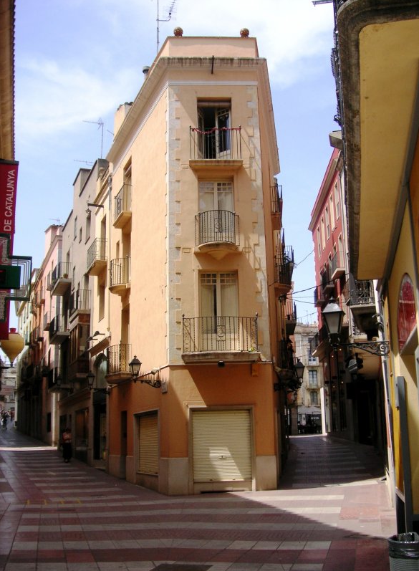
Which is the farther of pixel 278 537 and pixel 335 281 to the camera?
pixel 335 281

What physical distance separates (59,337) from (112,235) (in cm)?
1160

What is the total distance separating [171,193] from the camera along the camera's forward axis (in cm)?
1956

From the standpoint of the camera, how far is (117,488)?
19.5 meters

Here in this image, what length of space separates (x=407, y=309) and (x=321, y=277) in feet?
100

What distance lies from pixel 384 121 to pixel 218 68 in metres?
15.2

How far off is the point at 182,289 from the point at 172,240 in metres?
1.54

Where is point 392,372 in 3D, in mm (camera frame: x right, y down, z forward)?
(3454, 1632, 12118)

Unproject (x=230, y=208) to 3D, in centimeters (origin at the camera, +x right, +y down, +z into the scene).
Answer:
(66, -234, 1967)

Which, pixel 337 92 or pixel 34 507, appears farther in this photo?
pixel 34 507

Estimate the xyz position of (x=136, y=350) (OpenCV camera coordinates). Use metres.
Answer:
(-2.49, 2.22, 21.94)

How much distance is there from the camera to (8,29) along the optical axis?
10505 mm

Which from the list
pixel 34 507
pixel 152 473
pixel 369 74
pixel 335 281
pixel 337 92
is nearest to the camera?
pixel 369 74

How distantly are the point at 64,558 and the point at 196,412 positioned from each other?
894 cm

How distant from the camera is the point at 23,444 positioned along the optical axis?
138 feet

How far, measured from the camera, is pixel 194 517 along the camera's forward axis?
13.3 m

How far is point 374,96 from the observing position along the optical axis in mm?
5616

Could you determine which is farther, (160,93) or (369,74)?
(160,93)

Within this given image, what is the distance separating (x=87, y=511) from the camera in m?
14.6

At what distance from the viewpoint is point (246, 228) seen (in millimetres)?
19327

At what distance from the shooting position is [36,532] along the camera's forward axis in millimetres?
11628

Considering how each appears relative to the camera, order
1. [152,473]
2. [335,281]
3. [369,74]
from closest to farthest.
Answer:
[369,74]
[152,473]
[335,281]

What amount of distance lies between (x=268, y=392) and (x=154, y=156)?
860 centimetres
